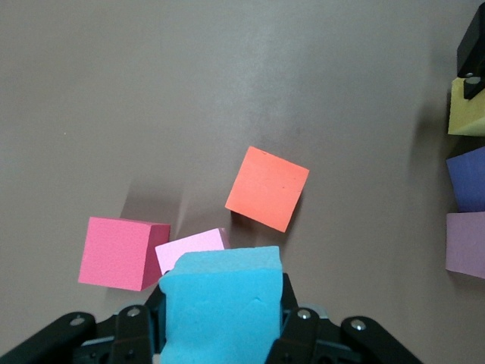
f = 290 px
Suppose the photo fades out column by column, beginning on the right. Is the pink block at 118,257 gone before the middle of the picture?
No

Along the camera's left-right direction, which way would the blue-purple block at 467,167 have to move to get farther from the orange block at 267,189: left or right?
Right

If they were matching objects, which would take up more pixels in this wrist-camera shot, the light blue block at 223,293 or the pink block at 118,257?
The light blue block

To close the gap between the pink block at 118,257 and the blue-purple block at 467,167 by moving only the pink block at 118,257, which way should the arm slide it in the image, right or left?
Right

